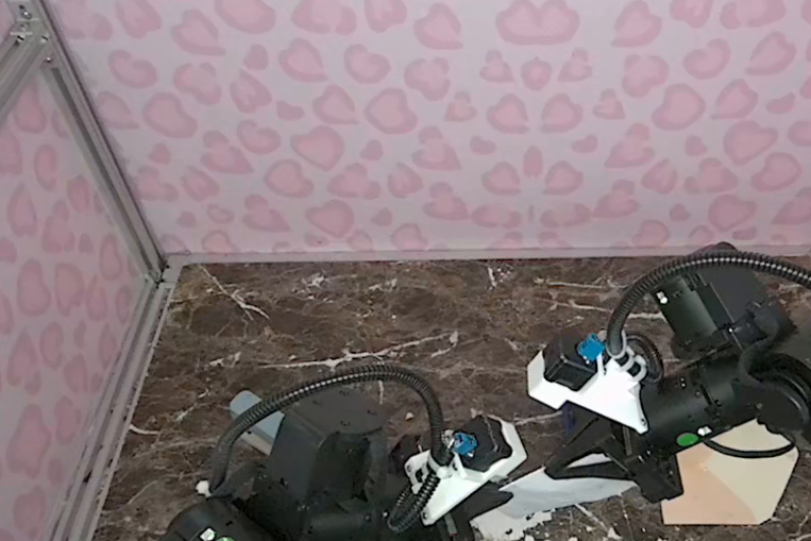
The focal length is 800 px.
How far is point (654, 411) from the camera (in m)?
0.589
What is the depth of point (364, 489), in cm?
58.0
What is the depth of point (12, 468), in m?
0.933
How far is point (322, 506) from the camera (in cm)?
52.3
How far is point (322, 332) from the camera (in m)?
1.145
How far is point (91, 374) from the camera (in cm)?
112.0
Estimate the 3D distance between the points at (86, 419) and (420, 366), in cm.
46.8
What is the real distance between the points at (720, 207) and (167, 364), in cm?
84.1
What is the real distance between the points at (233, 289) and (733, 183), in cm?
76.3
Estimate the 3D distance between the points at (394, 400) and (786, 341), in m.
0.651
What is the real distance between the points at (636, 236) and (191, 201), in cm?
68.2
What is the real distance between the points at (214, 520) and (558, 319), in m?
0.711
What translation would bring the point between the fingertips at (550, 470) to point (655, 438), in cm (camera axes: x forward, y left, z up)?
-7.2, -7.3, 3.7
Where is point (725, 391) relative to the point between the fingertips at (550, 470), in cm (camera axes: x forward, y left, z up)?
-9.8, -11.7, 7.4
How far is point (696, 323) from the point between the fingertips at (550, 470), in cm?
18.6
